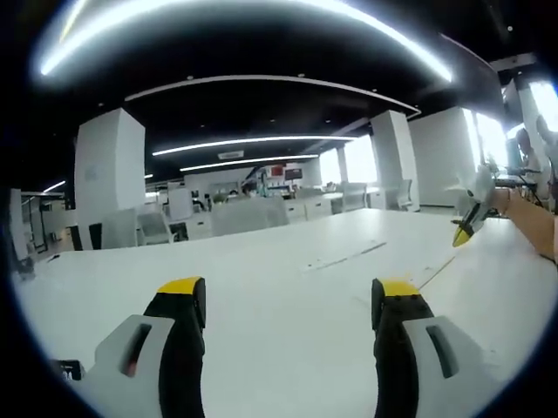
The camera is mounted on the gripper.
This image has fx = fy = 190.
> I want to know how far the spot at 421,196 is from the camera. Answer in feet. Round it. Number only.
13
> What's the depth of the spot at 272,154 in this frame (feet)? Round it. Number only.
16
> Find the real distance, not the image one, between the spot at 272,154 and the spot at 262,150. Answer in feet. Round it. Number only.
1
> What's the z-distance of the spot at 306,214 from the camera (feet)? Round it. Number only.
8
